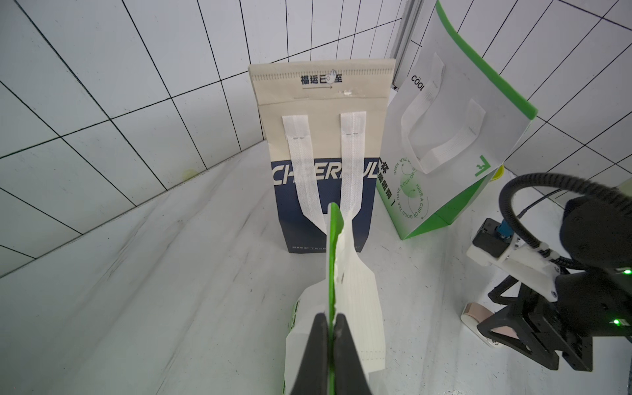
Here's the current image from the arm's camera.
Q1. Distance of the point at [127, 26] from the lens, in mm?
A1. 247 mm

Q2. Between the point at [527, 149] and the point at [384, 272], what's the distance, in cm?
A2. 50.0 cm

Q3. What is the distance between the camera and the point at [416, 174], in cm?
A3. 34.8 cm

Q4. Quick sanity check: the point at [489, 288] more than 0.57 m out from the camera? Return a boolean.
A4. false

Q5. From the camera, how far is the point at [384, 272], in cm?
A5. 36.7 cm

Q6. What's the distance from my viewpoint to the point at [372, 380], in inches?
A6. 11.5 in

